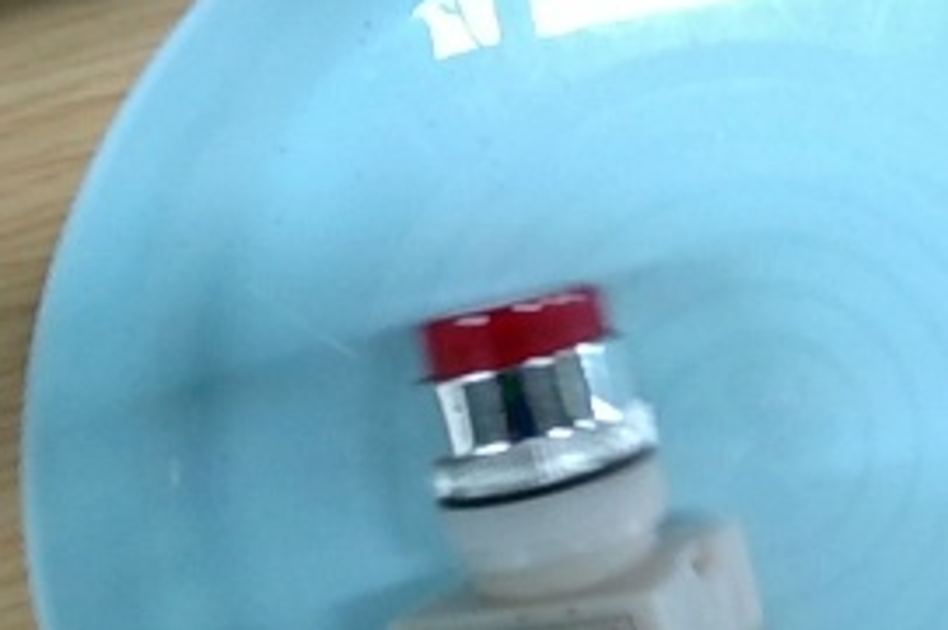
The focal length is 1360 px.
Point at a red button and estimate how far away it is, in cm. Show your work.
Location: (498, 337)
Edges: (427, 354), (604, 311)
Size in pixels = sqrt((604 - 427)**2 + (354 - 311)**2) = 182 px
Real size ~ 2.3 cm
Distance = focal length * real size / size in pixels = 1360 * 2.3 / 182 = 17.2 cm
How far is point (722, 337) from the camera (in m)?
0.196
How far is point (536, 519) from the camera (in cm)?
16.7
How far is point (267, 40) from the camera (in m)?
0.172
